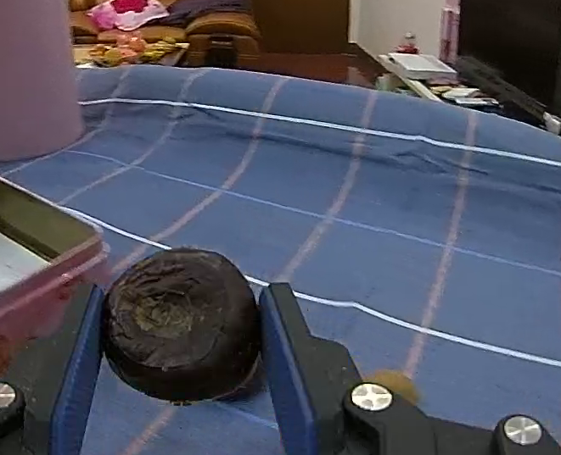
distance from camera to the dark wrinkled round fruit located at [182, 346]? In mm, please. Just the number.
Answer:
110
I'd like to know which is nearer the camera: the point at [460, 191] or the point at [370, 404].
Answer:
point at [370, 404]
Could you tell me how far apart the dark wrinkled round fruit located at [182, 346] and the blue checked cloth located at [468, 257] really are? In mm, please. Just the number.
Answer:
271
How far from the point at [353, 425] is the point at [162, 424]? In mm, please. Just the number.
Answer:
154
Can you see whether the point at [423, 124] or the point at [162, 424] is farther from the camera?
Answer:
point at [423, 124]
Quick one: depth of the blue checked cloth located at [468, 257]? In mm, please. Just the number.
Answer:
337
